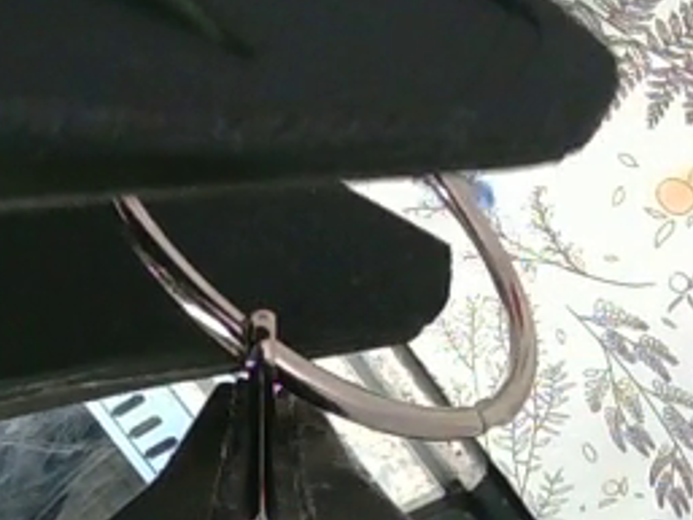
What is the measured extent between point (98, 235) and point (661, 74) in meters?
0.244

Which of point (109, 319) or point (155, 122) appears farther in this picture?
point (109, 319)

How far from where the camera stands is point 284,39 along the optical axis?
90 millimetres

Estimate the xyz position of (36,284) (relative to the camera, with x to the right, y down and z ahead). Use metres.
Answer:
(-0.041, 0.003, 0.136)

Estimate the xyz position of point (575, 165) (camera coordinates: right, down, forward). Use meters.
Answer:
(0.075, -0.031, 0.355)

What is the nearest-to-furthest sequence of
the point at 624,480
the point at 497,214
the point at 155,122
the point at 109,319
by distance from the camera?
the point at 155,122 < the point at 109,319 < the point at 497,214 < the point at 624,480

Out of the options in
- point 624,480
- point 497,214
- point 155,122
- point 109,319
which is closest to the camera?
point 155,122

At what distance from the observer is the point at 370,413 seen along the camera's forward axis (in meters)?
0.138

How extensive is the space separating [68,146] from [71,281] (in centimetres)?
6.1

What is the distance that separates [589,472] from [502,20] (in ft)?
1.061

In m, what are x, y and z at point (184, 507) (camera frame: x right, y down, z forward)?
(-0.015, 0.022, 0.094)

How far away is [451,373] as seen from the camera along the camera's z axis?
39.4 centimetres

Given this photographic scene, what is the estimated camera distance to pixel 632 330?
371 mm

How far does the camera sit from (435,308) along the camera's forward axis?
150 millimetres

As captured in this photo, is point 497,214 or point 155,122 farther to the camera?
point 497,214

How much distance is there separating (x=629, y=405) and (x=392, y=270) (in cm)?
25.6

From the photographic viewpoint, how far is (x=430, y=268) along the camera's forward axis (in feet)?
0.496

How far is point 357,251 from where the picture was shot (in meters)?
0.149

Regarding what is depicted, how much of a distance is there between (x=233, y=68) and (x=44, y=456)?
398 millimetres

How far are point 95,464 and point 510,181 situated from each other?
21.7cm

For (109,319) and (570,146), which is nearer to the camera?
(570,146)

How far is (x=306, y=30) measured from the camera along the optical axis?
91mm

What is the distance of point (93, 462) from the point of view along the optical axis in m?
0.448
